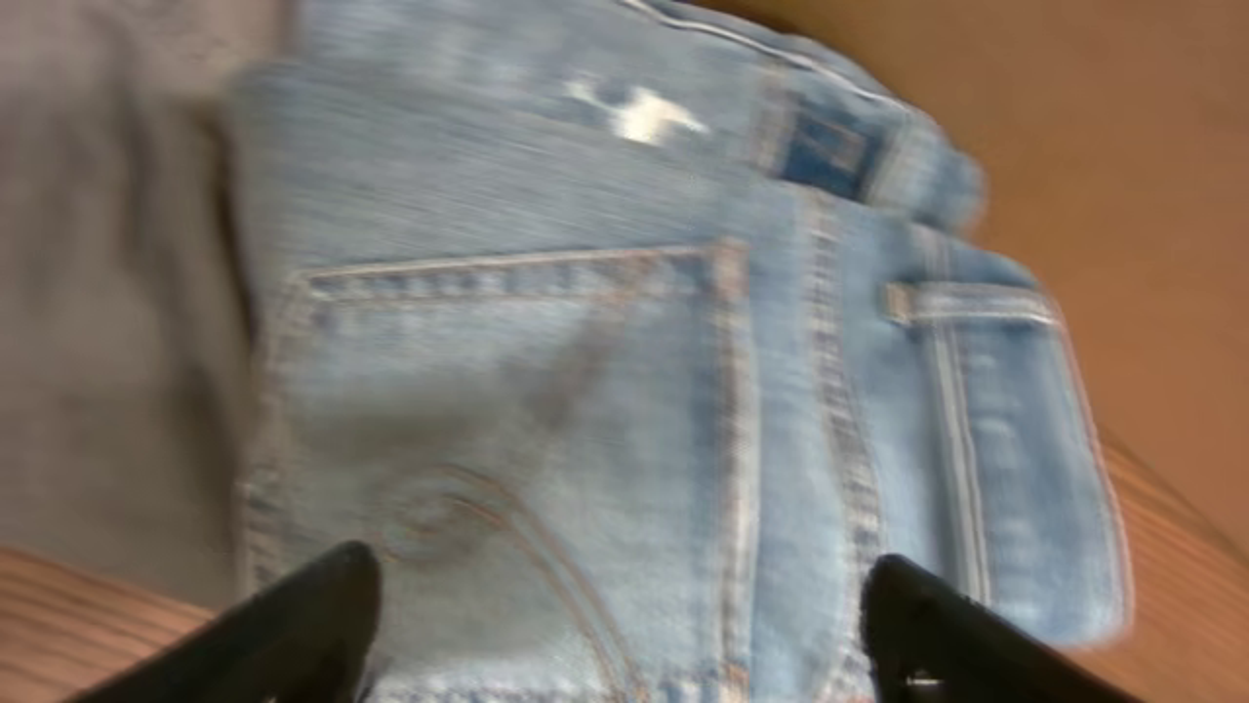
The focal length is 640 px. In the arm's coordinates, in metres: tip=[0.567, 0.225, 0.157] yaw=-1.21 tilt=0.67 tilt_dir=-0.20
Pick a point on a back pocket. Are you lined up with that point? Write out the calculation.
Back pocket: pixel (510, 436)
Where the gripper would land if it went straight down: (511, 508)
Offset right in the picture ≈ -0.001 m
Offset up in the picture ≈ 0.018 m
Picture right, in the arm's axes = (cos(yaw), sin(yaw)) = (cos(-1.21), sin(-1.21)) = (0.353, -0.936)
Picture up, in the arm's axes = (-sin(yaw), cos(yaw)) = (0.936, 0.353)
Move = offset right × picture right + offset up × picture up = -0.001 × (0.353, -0.936) + 0.018 × (0.936, 0.353) = (0.016, 0.007) m
New position = tip + move = (0.567, 0.225) + (0.016, 0.007) = (0.583, 0.232) m
Length of the move = √(0.016² + 0.007²) = 0.017 m
Lined up (within 0.02 m)? 0.017 < 0.02, so yes
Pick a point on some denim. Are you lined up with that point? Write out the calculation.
Denim: pixel (660, 379)
Where the gripper would land if it went straight down: (511, 508)
Offset right in the picture ≈ 0.040 m
Offset up in the picture ≈ 0.034 m
Picture right, in the arm's axes = (cos(yaw), sin(yaw)) = (cos(-1.21), sin(-1.21)) = (0.353, -0.936)
Picture up, in the arm's axes = (-sin(yaw), cos(yaw)) = (0.936, 0.353)
Move = offset right × picture right + offset up × picture up = 0.040 × (0.353, -0.936) + 0.034 × (0.936, 0.353) = (0.046, -0.025) m
New position = tip + move = (0.567, 0.225) + (0.046, -0.025) = (0.613, 0.200) m
Length of the move = √(0.046² + (-0.025)²) = 0.052 m
Lined up (within 0.02 m)? 0.052 ≥ 0.02, so no
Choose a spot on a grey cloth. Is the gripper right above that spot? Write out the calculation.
Grey cloth: pixel (123, 342)
Where the gripper would land if it went straight down: (511, 508)
Offset right in the picture ≈ -0.100 m
Offset up in the picture ≈ 0.042 m
Picture right, in the arm's axes = (cos(yaw), sin(yaw)) = (cos(-1.21), sin(-1.21)) = (0.353, -0.936)
Picture up, in the arm's axes = (-sin(yaw), cos(yaw)) = (0.936, 0.353)
Move = offset right × picture right + offset up × picture up = -0.100 × (0.353, -0.936) + 0.042 × (0.936, 0.353) = (0.004, 0.108) m
New position = tip + move = (0.567, 0.225) + (0.004, 0.108) = (0.571, 0.333) m
Length of the move = √(0.004² + 0.108²) = 0.108 m
Lined up (within 0.02 m)? 0.108 ≥ 0.02, so no
